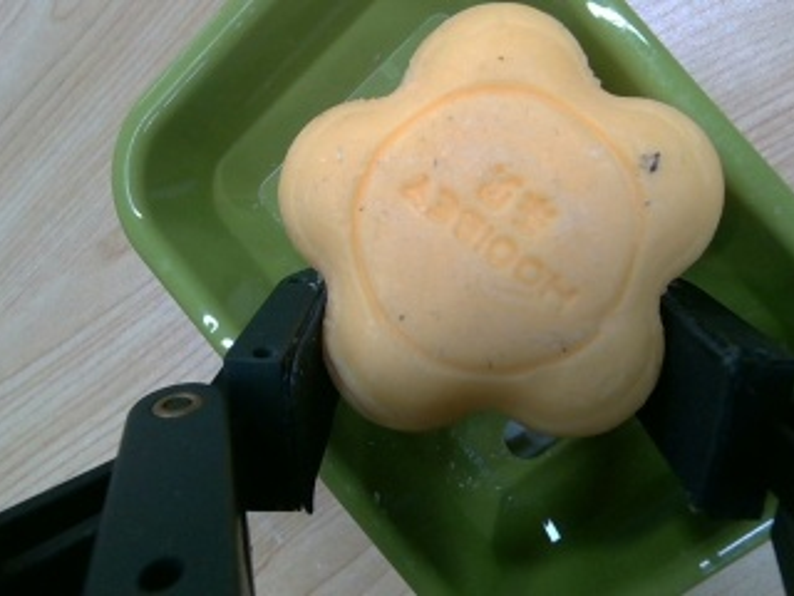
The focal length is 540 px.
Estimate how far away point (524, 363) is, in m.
0.064
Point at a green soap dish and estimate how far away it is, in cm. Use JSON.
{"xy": [566, 522], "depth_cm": 11.9}
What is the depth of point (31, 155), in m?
0.143
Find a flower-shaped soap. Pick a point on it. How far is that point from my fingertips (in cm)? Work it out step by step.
Where the fingertips would meet: at (475, 307), depth ~ 11.2 cm
Flower-shaped soap: at (502, 194), depth ~ 6.2 cm
Ahead = object depth - fingertip depth = 6.2 - 11.2 = -5.0 cm
Right of the fingertips ~ -0.1 cm
Down from the fingertips ~ -1.4 cm
Distance = sqrt(ahead**2 + right**2 + down**2) = sqrt((-5.0)**2 + (-0.1)**2 + (-1.4)**2) = 5.2 cm
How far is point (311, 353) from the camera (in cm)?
7.5
